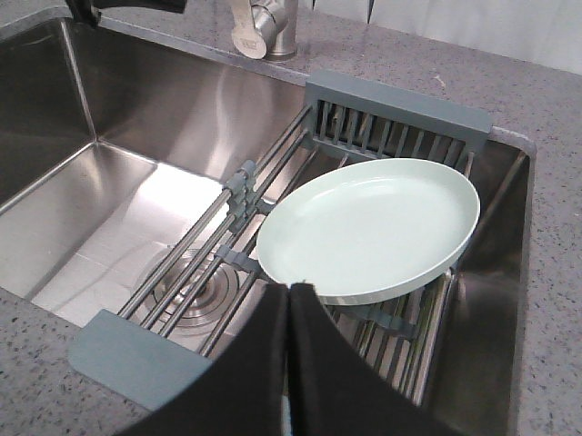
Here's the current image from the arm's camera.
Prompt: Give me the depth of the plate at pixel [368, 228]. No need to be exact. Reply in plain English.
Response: About 387 millimetres from the camera.

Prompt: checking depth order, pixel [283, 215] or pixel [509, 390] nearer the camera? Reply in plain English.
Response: Pixel [509, 390] sits closer.

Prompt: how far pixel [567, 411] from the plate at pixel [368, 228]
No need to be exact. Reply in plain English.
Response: Roughly 193 millimetres in a straight line.

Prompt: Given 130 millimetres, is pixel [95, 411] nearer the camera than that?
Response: No

